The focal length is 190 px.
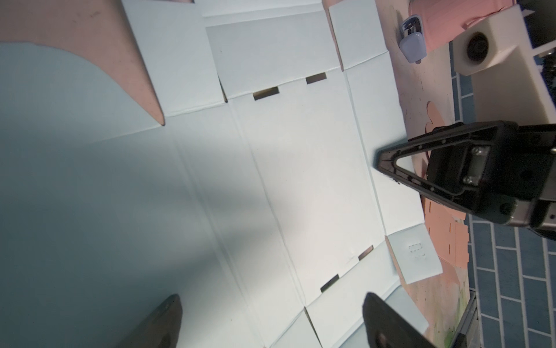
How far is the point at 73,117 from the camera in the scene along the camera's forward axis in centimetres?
8.2

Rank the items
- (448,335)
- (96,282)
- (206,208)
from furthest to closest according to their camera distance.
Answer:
(448,335)
(206,208)
(96,282)

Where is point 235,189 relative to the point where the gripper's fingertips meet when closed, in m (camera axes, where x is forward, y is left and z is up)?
(0.029, 0.021, 0.051)

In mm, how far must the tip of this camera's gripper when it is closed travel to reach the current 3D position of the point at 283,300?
53

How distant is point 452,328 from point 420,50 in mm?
517

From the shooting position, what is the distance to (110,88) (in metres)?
0.090

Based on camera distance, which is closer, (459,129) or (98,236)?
(98,236)

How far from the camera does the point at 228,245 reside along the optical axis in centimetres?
11.9

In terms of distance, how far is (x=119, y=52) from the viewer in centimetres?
9.2

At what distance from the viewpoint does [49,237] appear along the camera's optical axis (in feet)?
0.247

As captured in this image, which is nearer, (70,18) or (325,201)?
(70,18)

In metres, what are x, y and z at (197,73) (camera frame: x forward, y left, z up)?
(0.113, 0.043, 0.063)

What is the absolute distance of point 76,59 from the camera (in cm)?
8.3

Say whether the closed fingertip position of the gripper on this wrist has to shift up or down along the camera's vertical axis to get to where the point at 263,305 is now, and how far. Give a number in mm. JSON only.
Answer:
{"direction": "down", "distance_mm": 22}

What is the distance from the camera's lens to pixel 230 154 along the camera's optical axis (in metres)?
0.122

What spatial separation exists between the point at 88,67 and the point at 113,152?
3.6 cm

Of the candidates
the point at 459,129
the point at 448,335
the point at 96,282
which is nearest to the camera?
the point at 96,282

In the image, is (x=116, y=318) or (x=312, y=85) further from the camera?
(x=312, y=85)

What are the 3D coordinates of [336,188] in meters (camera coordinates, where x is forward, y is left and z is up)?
(0.170, -0.057, 0.001)

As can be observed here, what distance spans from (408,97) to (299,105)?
284mm

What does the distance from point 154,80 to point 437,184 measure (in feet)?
0.729

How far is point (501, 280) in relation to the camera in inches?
21.08

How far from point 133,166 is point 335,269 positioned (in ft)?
0.543

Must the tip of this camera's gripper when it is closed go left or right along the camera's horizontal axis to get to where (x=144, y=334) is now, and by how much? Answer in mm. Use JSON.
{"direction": "left", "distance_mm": 45}

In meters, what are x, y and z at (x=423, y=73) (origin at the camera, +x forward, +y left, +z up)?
(0.383, -0.300, 0.213)

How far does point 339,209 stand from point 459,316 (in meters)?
0.552

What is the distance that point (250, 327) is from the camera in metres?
0.125
